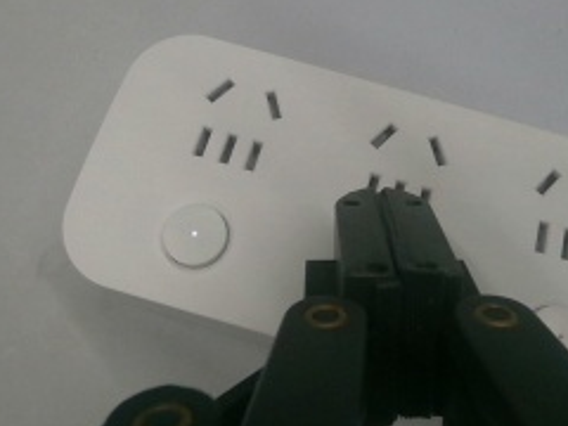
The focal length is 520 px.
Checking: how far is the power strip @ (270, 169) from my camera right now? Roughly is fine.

about 123 millimetres

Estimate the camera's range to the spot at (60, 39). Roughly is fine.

about 168 millimetres

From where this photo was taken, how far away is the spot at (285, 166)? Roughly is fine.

about 123 millimetres

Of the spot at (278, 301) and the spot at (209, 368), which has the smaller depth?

the spot at (278, 301)

